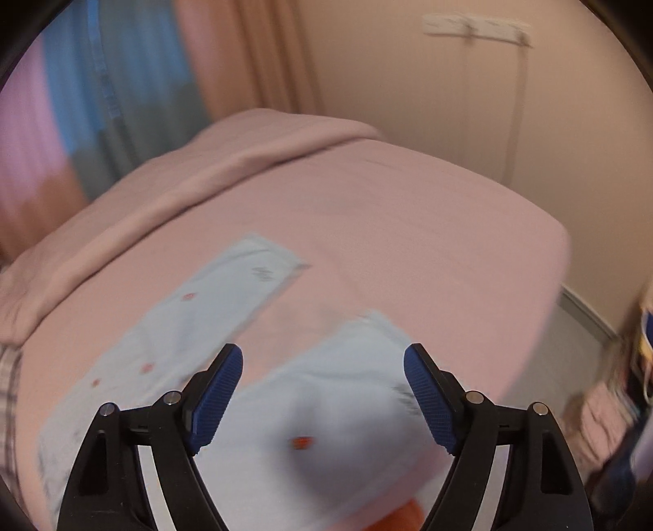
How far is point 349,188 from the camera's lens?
43.4 centimetres

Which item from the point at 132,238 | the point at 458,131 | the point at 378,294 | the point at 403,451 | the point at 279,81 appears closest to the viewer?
the point at 403,451

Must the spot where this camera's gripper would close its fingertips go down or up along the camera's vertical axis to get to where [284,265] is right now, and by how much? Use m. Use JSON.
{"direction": "up", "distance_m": 0.057}

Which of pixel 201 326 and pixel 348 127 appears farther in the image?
pixel 348 127

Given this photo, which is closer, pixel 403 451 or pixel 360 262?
pixel 403 451

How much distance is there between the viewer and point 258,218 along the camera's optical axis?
1.365 feet

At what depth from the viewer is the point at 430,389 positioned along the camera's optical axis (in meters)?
0.081

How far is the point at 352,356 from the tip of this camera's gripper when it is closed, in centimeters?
9.3

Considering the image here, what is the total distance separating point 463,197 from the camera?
1.205 feet

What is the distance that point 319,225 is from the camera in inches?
14.57

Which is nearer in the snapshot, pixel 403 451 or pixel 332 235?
pixel 403 451

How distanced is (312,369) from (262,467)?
0.100 meters

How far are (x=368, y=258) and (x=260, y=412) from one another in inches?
8.34

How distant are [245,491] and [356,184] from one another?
1.565ft

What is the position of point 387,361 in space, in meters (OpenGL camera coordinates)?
(0.052, -0.068, -0.203)

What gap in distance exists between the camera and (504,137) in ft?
1.832

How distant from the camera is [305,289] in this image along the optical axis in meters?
0.289

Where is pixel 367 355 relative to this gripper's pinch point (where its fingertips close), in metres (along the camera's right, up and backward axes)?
(0.035, -0.028, -0.082)

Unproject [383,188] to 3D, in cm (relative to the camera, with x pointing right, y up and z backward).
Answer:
(10.0, 16.3, -41.6)

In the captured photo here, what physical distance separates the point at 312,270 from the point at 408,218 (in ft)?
0.532

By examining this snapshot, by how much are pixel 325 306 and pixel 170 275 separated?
0.273 m

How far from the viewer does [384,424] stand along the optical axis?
0.171 metres

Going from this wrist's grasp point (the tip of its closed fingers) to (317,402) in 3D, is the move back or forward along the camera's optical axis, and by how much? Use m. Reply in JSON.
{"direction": "forward", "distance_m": 0.065}

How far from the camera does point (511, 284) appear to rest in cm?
24.0

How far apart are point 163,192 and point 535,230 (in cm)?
76.5

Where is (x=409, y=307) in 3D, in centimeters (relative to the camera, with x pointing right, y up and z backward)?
(8.5, -2.7, -24.7)

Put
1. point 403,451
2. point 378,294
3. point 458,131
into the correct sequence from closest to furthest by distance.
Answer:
point 403,451
point 378,294
point 458,131
